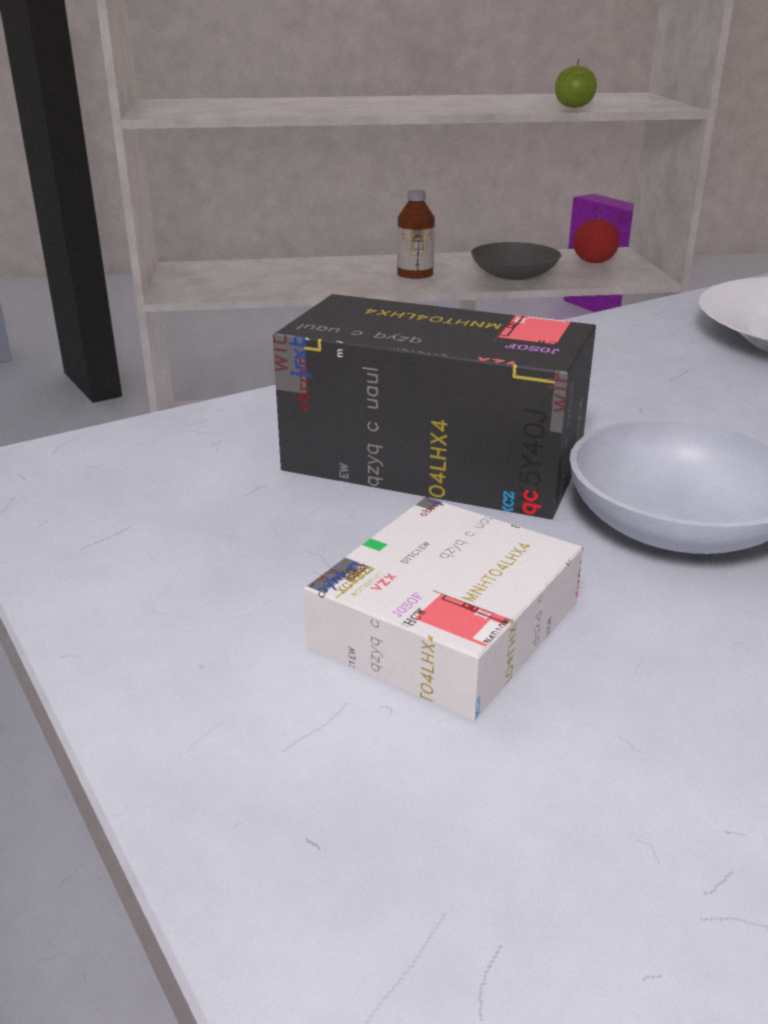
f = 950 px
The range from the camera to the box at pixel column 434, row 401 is 428 mm.
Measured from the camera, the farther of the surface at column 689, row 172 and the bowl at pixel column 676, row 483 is the surface at column 689, row 172.
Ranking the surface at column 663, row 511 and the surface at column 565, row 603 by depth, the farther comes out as the surface at column 663, row 511.
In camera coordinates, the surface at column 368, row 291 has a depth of 1566 mm.
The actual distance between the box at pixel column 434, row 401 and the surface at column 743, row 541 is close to 144 mm.
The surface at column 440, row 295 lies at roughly 1556 mm from the camera.
